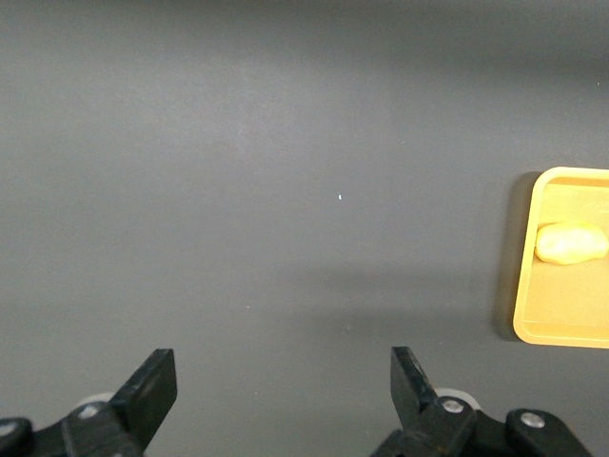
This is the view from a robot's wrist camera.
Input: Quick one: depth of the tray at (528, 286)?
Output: 563 mm.
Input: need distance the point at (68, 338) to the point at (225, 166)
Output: 373 mm.
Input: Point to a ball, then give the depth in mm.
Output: Ball not visible.
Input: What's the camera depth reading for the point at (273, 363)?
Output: 587 mm.
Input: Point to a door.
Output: Door not visible.
